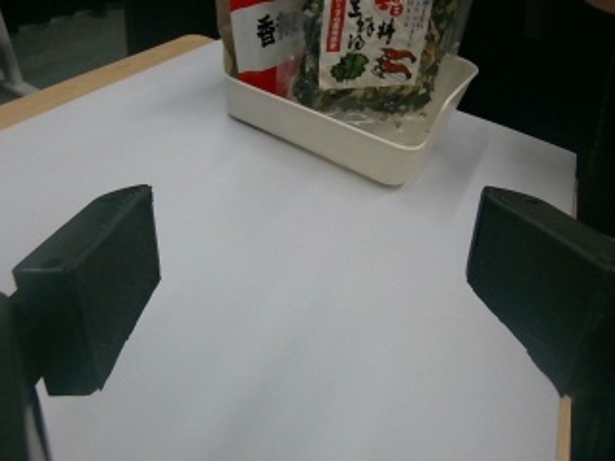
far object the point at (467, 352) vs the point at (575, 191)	the point at (575, 191)
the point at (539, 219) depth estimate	86 millimeters
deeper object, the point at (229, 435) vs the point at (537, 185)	the point at (537, 185)
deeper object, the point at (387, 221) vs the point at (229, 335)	the point at (387, 221)
